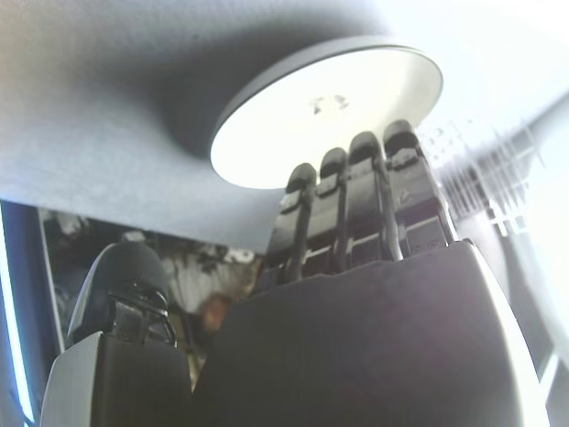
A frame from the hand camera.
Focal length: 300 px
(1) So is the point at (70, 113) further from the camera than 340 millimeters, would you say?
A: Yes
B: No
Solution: B
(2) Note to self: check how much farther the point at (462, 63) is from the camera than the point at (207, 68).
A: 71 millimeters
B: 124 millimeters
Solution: A
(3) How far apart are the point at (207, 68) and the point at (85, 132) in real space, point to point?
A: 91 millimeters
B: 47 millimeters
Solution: A
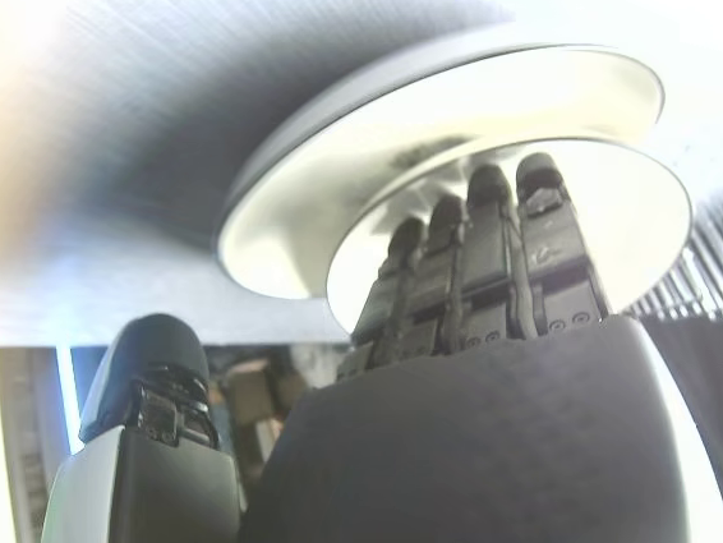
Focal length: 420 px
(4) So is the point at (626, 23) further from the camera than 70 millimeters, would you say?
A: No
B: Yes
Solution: B
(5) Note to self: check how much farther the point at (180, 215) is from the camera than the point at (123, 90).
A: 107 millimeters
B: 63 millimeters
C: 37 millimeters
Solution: B
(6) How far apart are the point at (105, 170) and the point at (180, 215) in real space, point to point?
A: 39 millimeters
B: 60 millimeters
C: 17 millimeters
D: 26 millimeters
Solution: A
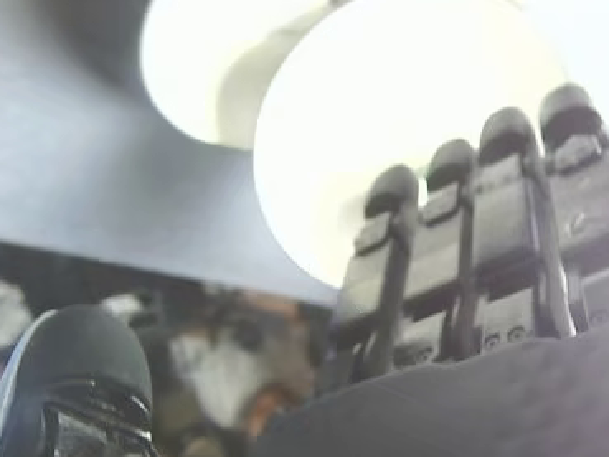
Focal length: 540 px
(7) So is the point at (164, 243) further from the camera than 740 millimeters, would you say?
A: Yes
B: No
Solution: B
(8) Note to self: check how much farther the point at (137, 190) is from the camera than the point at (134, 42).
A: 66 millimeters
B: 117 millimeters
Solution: B
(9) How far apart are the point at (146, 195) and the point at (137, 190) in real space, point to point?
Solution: 11 millimeters.
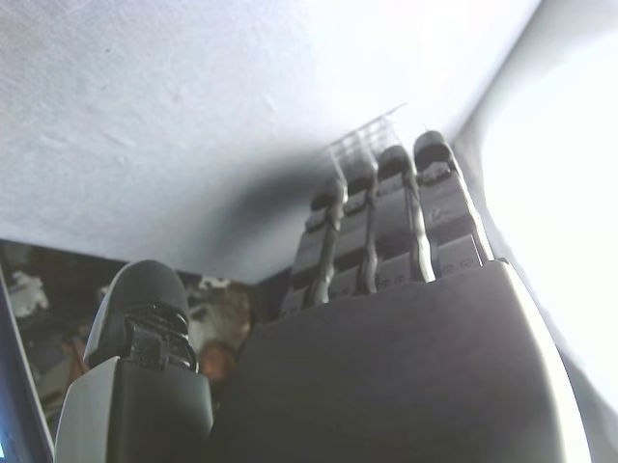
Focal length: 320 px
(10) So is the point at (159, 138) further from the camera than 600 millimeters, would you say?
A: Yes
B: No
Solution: B
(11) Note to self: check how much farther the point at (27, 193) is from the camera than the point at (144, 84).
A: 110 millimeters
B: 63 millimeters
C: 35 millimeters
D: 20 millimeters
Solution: C
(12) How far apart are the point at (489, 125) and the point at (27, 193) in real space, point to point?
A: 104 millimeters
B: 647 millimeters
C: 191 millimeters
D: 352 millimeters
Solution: B
